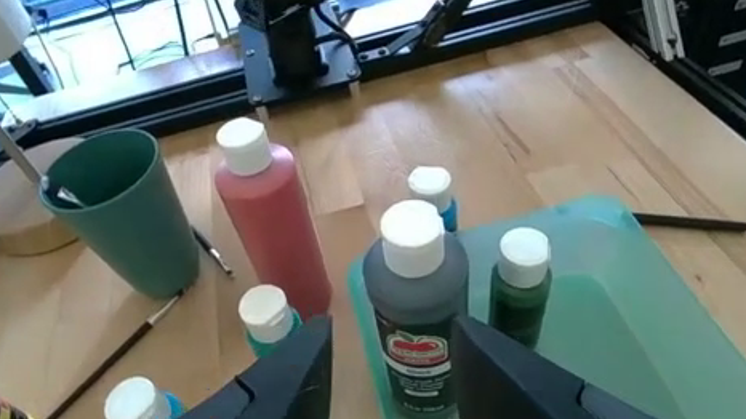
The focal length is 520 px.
Q: With fingers that open to 10 cm, is the dark bottle at x=417, y=315 narrow enough for the gripper to close around it? True or false?
A: True
Q: In the wrist camera's frame, what's the left/right, up/down and forward/back translation from the green bottle at x=521, y=282 to the dark bottle at x=417, y=315? Give it in cm. Positive means right and down and forward.
A: -6.5, +1.2, -5.3
